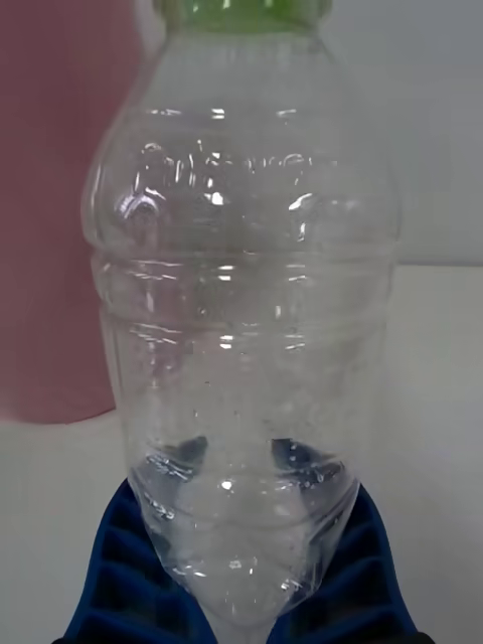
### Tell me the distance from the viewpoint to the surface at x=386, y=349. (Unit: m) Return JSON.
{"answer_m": 0.267}

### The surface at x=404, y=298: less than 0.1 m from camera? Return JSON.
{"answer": false}

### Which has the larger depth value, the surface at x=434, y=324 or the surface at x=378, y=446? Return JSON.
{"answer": "surface at x=434, y=324"}

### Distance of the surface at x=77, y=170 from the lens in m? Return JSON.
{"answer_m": 0.162}

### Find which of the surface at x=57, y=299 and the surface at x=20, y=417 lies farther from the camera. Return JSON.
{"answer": "surface at x=20, y=417"}

